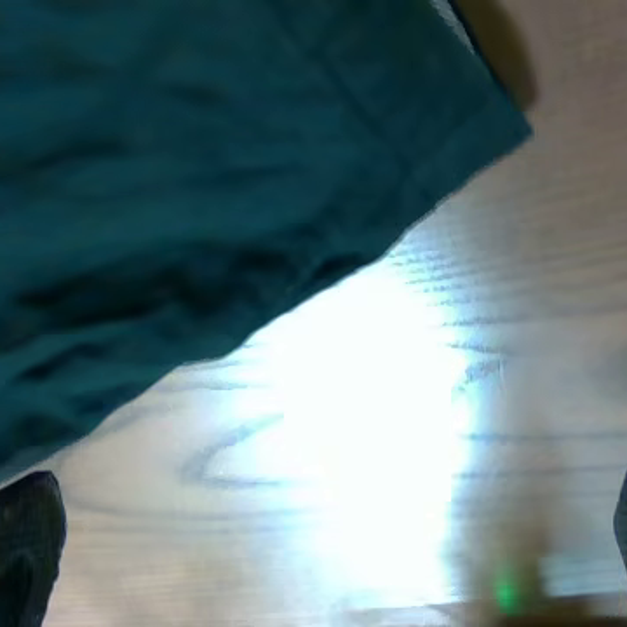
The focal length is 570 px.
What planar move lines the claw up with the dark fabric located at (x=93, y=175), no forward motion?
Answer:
107 mm to the left, then 23 mm up
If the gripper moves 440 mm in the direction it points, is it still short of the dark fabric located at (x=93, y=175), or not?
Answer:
No
